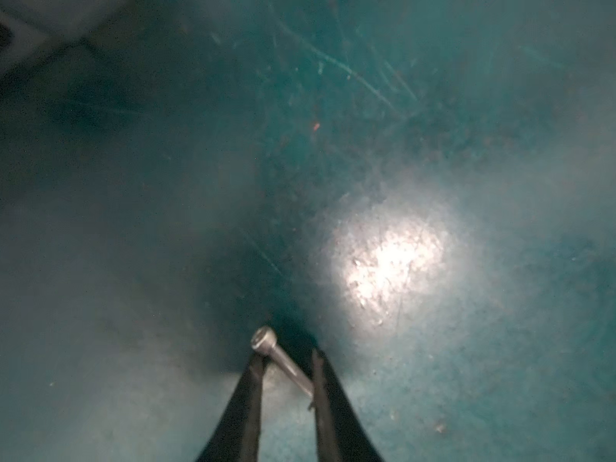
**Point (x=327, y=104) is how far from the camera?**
7.8 centimetres

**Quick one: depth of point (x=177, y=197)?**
8.0 centimetres

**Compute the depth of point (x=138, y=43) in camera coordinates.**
6.8 centimetres

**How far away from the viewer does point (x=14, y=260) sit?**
7.9 centimetres

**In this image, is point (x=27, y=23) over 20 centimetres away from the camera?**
No

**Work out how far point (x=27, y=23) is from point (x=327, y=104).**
8.5 centimetres

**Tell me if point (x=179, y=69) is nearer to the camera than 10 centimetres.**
Yes

